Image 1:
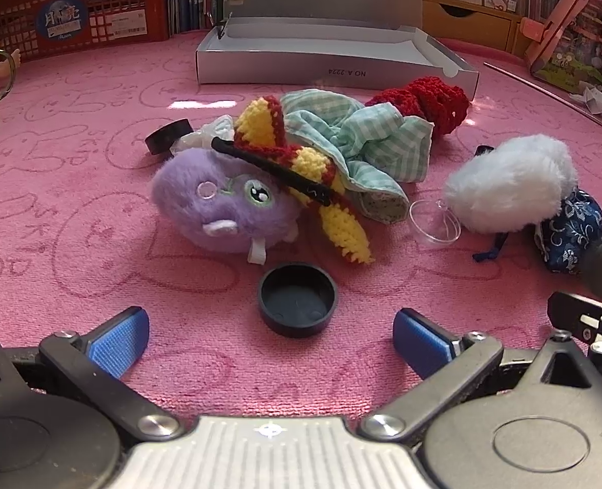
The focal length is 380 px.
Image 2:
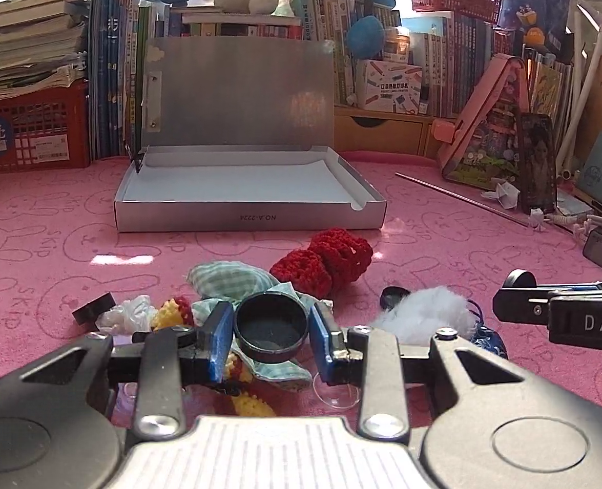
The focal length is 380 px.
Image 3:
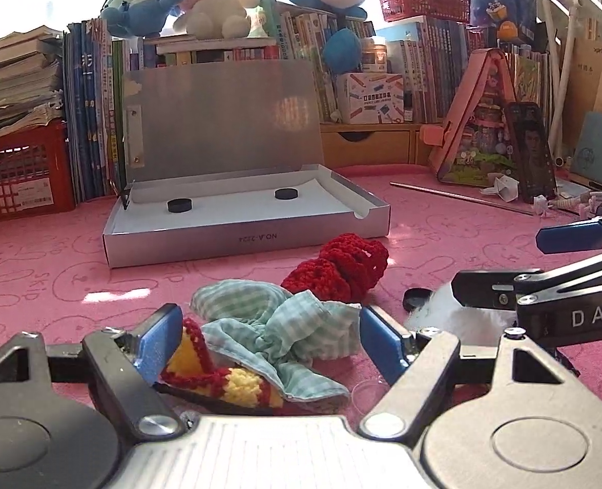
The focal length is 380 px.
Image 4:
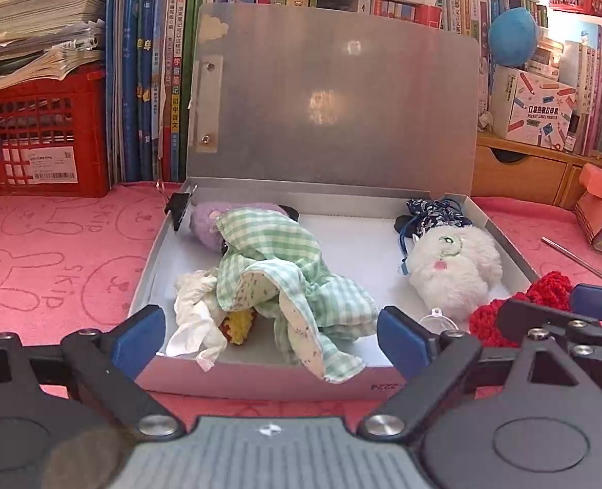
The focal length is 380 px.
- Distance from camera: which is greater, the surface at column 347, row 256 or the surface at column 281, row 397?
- The surface at column 347, row 256.
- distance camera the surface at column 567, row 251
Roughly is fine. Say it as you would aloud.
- Thirty-nine centimetres.
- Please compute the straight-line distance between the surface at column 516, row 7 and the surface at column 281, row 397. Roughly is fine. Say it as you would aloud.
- Fifty-three centimetres.
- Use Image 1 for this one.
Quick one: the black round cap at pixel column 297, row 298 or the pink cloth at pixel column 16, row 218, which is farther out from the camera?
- The pink cloth.
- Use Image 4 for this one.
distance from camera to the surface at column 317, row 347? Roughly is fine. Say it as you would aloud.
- Seventeen centimetres.
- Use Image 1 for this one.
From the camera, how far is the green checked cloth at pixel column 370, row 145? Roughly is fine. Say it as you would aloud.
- Twenty centimetres.
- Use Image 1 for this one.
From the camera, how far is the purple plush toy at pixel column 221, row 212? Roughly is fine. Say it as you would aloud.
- Sixteen centimetres.
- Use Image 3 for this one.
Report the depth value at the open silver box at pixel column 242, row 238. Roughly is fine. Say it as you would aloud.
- Thirty-seven centimetres.
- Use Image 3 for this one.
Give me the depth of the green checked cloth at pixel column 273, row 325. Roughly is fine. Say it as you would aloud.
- Nineteen centimetres.
